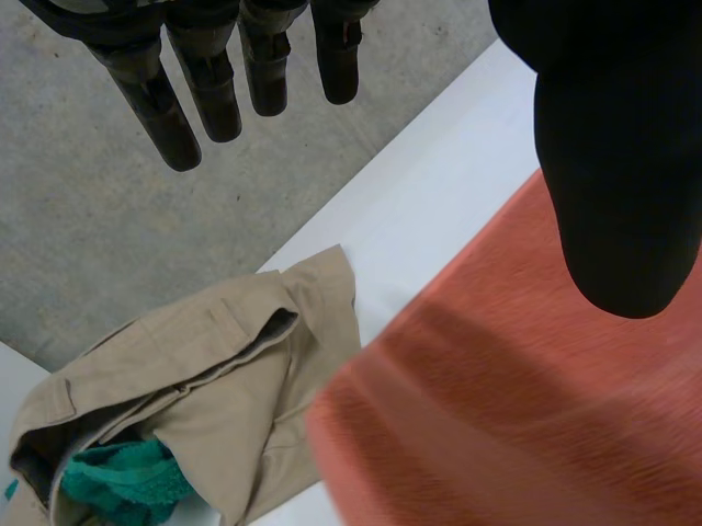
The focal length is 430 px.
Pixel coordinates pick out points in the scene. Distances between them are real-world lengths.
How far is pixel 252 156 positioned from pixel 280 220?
0.343ft

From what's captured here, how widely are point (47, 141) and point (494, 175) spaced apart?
544mm

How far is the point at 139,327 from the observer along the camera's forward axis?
349 mm

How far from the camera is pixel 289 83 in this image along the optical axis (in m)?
0.629

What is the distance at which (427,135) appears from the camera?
59.0cm

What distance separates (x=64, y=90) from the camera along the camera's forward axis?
537 millimetres

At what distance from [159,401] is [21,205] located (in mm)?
431

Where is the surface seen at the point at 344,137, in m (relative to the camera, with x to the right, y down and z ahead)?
(-0.011, -0.203, 0.677)

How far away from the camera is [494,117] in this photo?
47.0 cm

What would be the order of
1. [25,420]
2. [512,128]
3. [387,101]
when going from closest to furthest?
[25,420] → [512,128] → [387,101]

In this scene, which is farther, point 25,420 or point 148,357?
point 148,357

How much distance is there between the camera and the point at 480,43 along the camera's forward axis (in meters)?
0.721

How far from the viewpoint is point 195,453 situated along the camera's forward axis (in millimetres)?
270

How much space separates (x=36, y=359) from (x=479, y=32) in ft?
2.774

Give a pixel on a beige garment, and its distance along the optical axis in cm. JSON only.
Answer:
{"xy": [210, 363], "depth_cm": 30.7}

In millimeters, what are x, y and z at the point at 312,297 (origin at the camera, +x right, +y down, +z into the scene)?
(-38, 29, 407)

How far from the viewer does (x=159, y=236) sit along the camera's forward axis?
0.614 m

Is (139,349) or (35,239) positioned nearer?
(139,349)

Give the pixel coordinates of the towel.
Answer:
[516,407]

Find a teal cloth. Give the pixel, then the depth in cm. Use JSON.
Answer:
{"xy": [122, 482], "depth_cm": 24.0}
